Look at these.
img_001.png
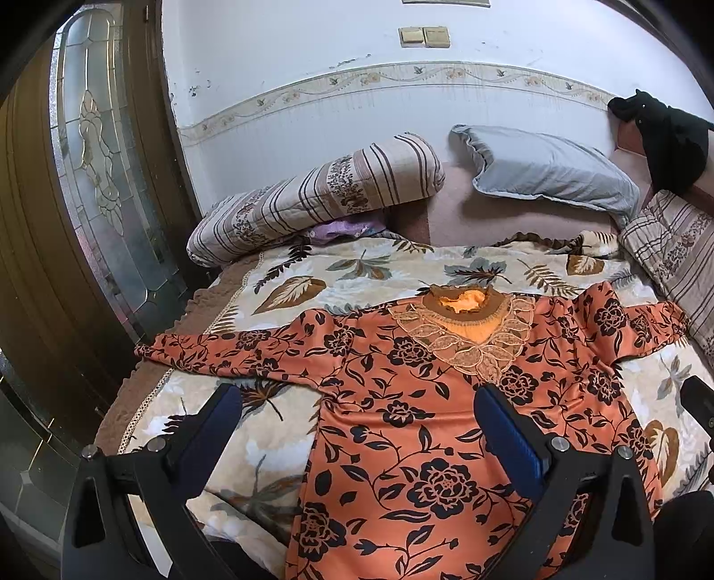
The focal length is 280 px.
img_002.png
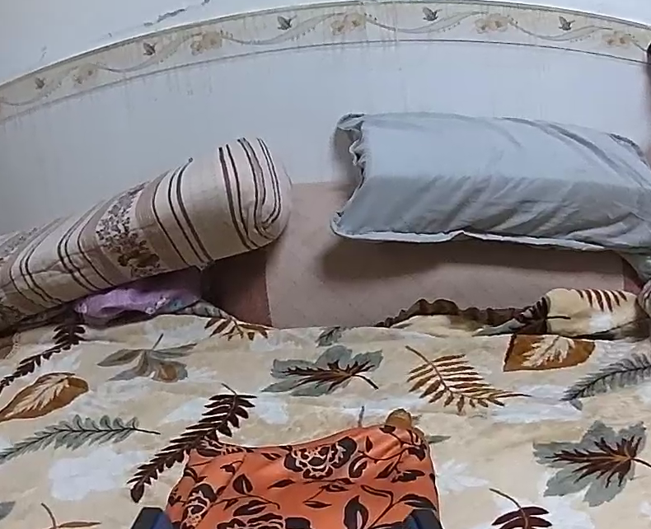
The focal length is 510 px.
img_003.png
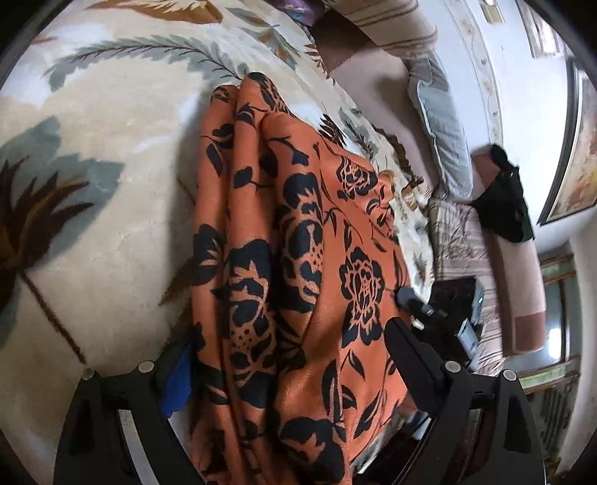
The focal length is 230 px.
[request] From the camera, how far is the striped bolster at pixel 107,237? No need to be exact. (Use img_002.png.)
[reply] 28 inches
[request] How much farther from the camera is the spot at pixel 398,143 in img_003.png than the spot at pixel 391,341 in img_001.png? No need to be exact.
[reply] 4 inches
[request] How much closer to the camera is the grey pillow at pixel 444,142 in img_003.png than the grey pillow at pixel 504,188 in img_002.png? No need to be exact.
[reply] 9 inches
